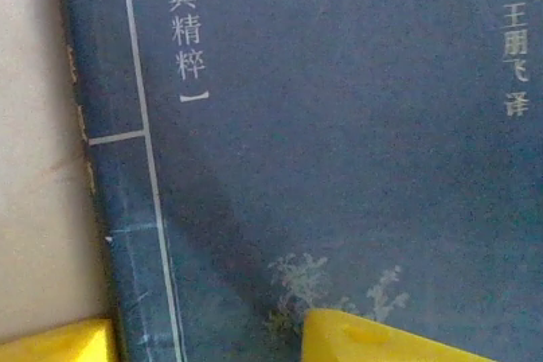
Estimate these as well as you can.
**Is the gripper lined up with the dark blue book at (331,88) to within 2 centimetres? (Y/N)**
N.

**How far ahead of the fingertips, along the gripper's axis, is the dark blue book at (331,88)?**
Around 15 millimetres to go.

